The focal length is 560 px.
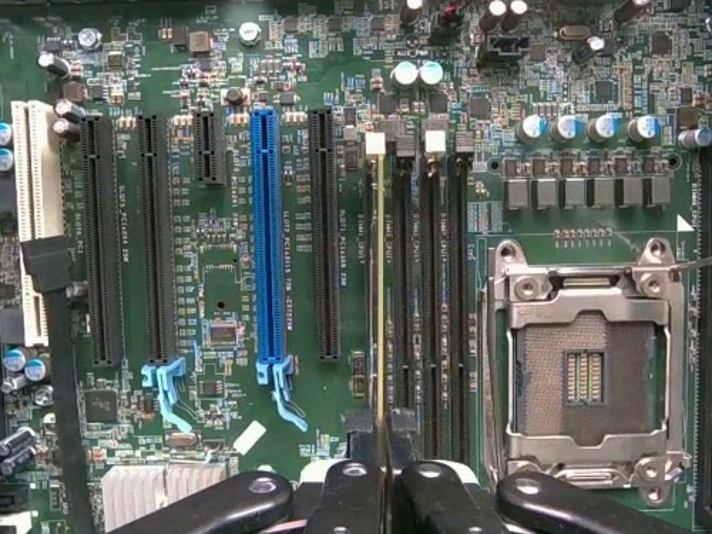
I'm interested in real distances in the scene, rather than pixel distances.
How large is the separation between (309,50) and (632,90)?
0.395ft

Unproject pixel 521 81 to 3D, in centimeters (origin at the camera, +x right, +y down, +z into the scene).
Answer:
(6.1, -6.8, 20.5)

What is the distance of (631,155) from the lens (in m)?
0.207

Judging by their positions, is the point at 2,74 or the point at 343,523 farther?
the point at 2,74

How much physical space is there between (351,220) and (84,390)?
0.396 feet

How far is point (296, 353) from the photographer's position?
0.212 m

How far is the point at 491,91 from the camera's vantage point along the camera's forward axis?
0.205m

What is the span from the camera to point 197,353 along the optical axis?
212 mm

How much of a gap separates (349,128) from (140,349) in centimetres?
11.4

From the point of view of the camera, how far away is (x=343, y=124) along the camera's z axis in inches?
8.07

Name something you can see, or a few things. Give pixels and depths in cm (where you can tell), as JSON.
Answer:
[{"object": "empty processor socket", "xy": [587, 380], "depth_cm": 21.3}, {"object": "ram", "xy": [379, 288]}]

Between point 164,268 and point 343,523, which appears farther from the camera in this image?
point 164,268

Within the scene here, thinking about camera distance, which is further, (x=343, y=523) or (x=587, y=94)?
(x=587, y=94)

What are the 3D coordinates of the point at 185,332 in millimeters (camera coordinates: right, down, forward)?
(-64, 25, 211)

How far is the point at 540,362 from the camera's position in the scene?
211mm

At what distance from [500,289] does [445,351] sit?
31 mm

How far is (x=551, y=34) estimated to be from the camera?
20.3cm

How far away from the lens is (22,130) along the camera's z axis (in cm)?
19.0
